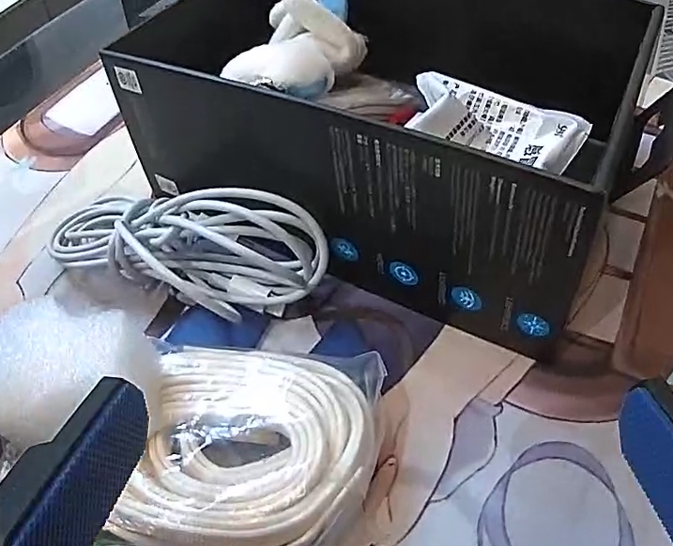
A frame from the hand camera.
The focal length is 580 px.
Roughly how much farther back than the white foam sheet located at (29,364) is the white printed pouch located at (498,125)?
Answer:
5.4 centimetres
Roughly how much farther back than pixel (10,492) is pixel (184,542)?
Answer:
5.4 centimetres
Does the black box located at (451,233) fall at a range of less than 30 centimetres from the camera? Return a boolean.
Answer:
true
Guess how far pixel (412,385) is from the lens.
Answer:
17.5 centimetres
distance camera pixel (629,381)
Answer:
16.4 centimetres
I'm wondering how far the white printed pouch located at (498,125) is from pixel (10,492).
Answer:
18.5 centimetres
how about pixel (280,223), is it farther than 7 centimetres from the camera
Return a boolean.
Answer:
true
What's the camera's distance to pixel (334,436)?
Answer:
14.7 centimetres
